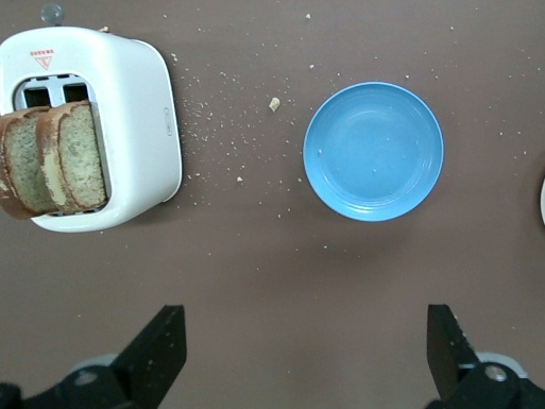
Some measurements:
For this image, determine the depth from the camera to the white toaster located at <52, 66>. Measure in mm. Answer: 425 mm.
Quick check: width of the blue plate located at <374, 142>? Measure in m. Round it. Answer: 0.20 m.
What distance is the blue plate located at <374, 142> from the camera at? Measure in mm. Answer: 596 mm.
